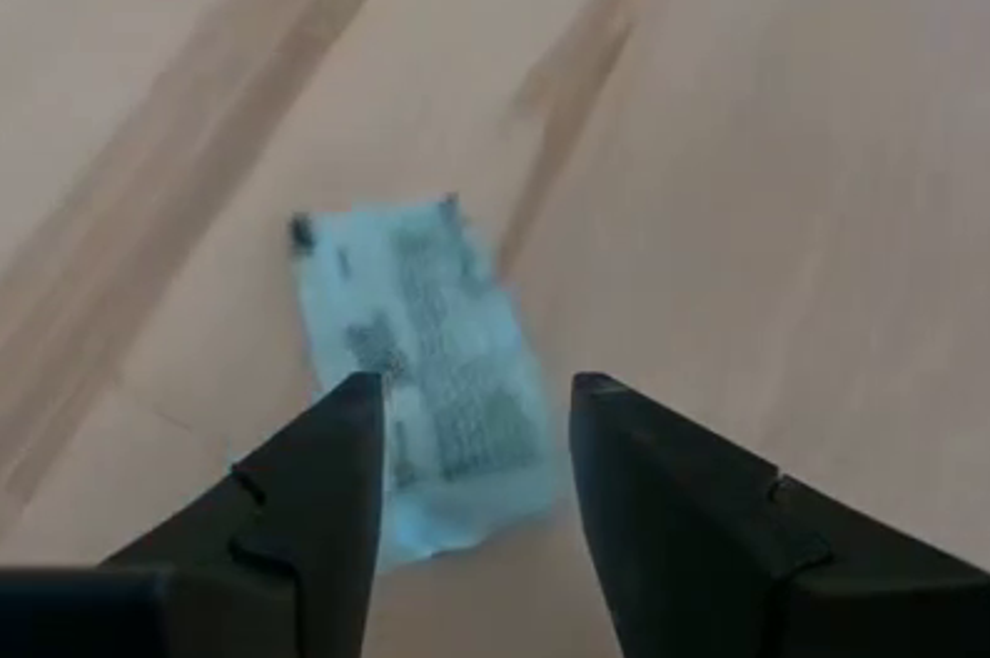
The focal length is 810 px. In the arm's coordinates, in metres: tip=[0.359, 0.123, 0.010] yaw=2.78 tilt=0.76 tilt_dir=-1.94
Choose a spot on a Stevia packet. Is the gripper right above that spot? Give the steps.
Stevia packet: at (422, 367)
Going straight down, the gripper lands at: (465, 423)
Gap right in the picture ≈ -0.006 m
Gap up in the picture ≈ 0.008 m
Picture right, in the arm's axes = (cos(yaw), sin(yaw)) = (cos(2.78), sin(2.78)) = (-0.935, 0.354)
Picture up, in the arm's axes = (-sin(yaw), cos(yaw)) = (-0.354, -0.935)
Move = gap right × picture right + gap up × picture up = -0.006 × (-0.935, 0.354) + 0.008 × (-0.354, -0.935) = (0.003, -0.010) m
Target = tip + move = (0.359, 0.123) + (0.003, -0.010) = (0.362, 0.113) m
Distance to move = √(0.003² + (-0.010)²) = 0.010 m
Lined up (within 0.02 m)? 0.010 < 0.02, so yes
